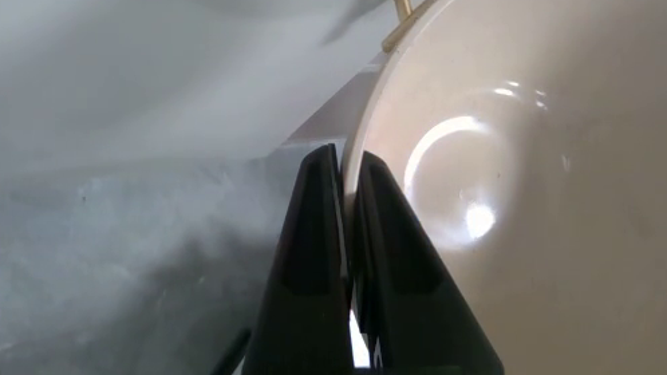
Can you tell if the point at (58,255) is closer to the camera than the large bowl @ (553,178)? Answer yes or no.
No

What depth does the camera see the point at (249,257) at?
773 mm

Identify the one closer to the camera: the point at (465,279) or the point at (95,166).
The point at (465,279)

